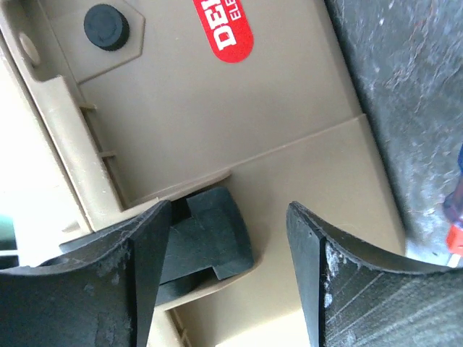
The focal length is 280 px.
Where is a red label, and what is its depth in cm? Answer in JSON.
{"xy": [222, 17], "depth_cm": 17.0}
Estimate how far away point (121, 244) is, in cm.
8.9
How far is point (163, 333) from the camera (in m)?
0.158
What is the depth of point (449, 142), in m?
0.119
